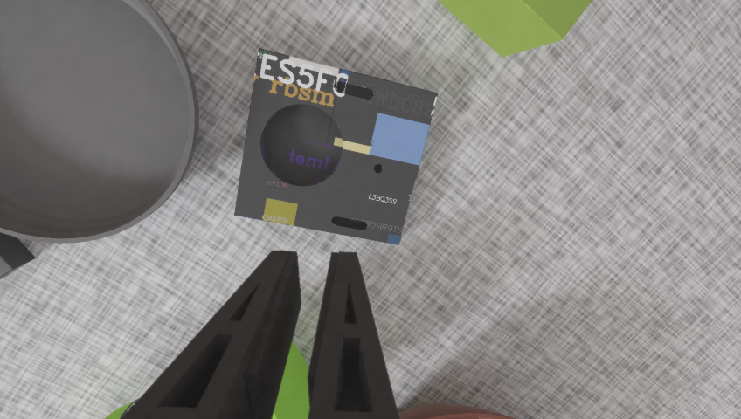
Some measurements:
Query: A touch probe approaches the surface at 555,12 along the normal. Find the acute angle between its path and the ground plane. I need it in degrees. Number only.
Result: 90
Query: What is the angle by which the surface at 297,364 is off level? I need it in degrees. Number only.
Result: 90
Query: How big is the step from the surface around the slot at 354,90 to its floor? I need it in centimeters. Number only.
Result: 0.4
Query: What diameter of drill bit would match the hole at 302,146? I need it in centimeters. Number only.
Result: 4.4
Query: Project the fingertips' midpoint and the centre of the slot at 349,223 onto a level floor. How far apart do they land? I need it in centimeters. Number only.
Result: 2.5
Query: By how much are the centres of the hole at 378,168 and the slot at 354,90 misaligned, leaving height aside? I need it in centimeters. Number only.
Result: 4.3
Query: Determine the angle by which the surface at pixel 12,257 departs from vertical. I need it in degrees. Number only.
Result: 0
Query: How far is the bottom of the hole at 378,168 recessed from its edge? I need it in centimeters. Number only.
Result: 0.4
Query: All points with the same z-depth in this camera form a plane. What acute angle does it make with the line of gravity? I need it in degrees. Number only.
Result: 74
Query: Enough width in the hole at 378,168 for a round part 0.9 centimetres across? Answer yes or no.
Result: no
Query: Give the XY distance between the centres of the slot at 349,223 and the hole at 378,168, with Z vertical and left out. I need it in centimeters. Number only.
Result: 3.5
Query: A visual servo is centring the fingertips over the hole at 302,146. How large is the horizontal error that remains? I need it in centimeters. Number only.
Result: 2.6
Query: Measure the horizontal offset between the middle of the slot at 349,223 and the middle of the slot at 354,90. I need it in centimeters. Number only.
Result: 7.3
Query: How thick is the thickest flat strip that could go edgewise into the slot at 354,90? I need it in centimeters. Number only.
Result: 0.6
